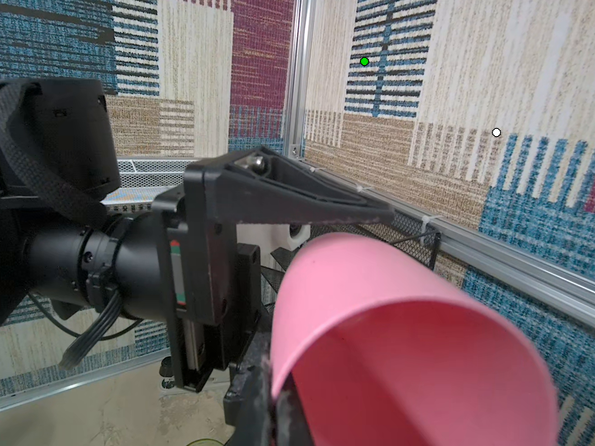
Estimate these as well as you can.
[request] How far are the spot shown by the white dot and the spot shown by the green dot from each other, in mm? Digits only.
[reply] 246
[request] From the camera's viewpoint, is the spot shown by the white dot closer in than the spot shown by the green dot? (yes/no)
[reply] yes
